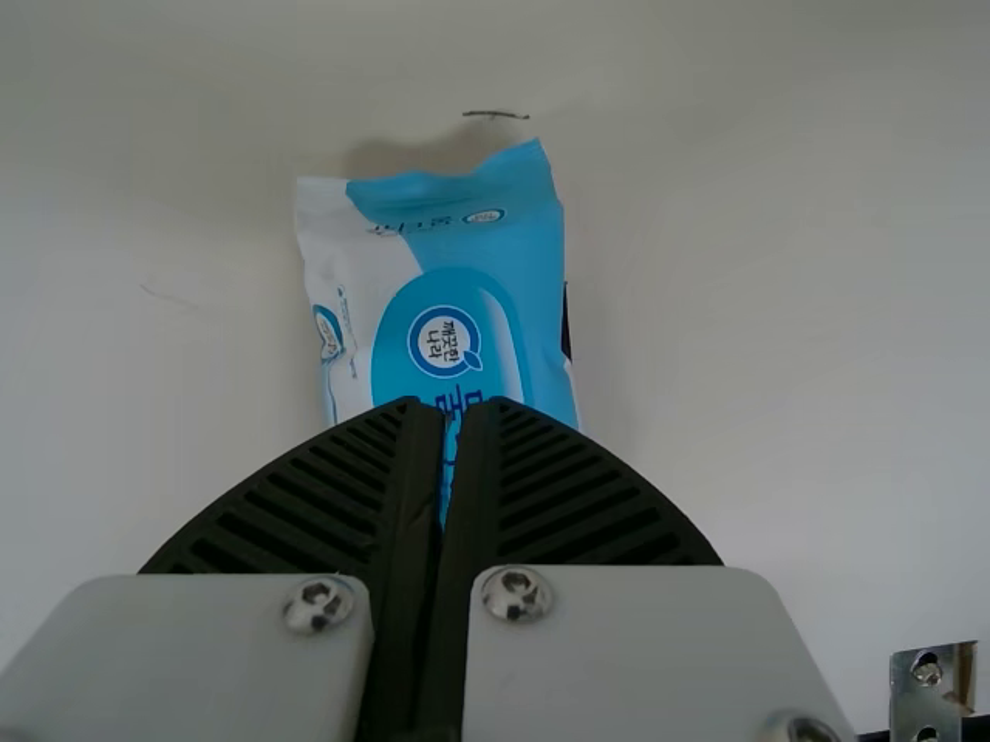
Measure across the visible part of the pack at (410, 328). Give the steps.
Real size ≈ 7.4 cm
Opposite edges: (319, 343), (567, 305)
Size in pixels = √((567 − 319)² + (343 − 305)²) = 251 px
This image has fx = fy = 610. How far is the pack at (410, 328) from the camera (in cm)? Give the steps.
Distance from the camera = focal length × real size ÷ size in pixels = 610 × 7.4 ÷ 251 = 18.0 cm
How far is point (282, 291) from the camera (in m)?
0.212
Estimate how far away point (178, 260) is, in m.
0.208
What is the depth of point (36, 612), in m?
0.229
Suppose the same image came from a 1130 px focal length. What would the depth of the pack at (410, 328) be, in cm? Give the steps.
Distance from the camera = focal length × real size ÷ size in pixels = 1130 × 7.4 ÷ 251 = 33.3 cm
